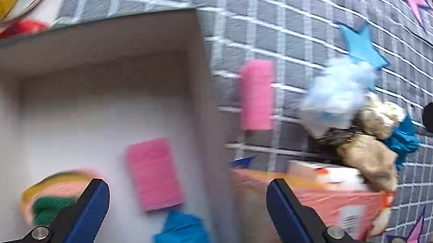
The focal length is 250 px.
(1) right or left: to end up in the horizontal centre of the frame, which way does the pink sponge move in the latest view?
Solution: right
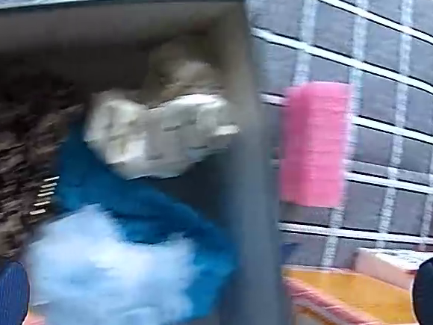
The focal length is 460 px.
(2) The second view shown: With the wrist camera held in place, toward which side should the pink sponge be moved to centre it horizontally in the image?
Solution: left
